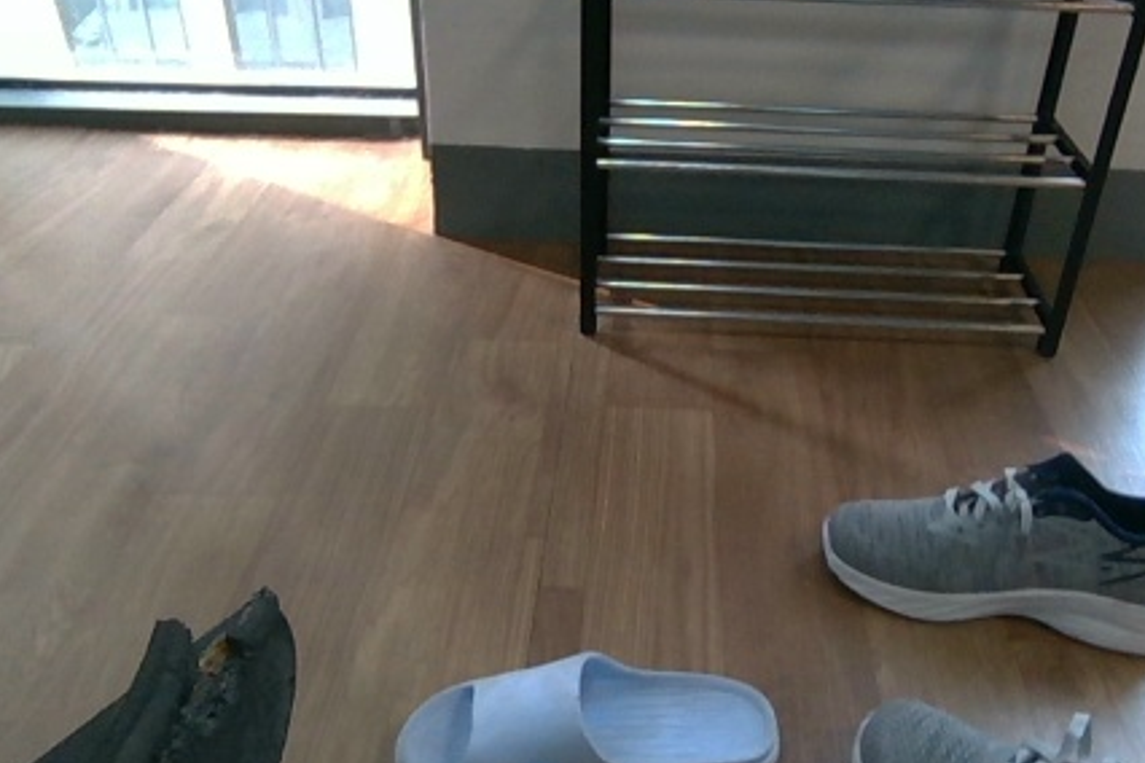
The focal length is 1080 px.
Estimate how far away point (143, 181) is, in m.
1.485
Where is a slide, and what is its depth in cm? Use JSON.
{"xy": [584, 729], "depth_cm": 62.5}
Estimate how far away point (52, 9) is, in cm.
174.1
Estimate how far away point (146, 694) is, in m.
0.080
